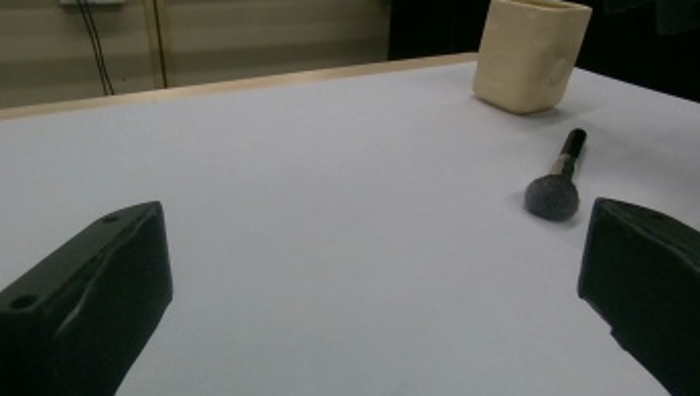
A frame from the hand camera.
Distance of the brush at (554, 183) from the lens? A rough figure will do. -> Depth: 30 cm.
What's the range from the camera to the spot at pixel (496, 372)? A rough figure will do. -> Estimated at 20 cm.
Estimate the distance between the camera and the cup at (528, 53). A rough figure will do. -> It's roughly 44 cm from the lens.
